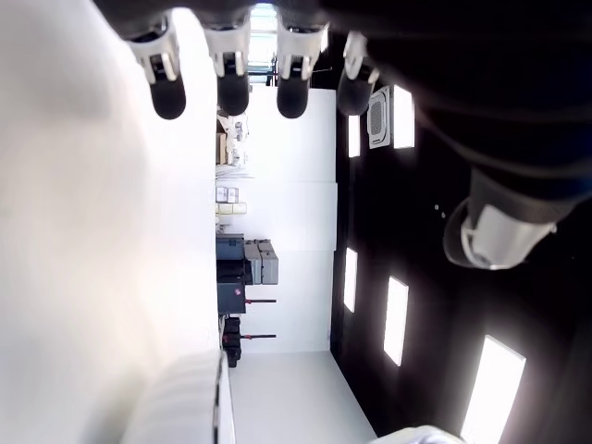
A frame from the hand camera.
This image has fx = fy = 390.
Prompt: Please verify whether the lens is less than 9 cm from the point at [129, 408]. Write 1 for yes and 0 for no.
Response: 0

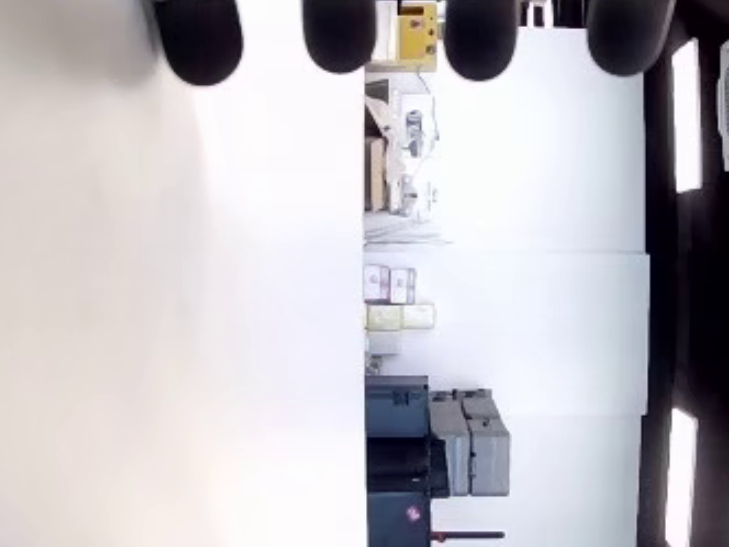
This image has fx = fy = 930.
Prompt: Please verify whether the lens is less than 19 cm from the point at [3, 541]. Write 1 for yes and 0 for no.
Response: 1

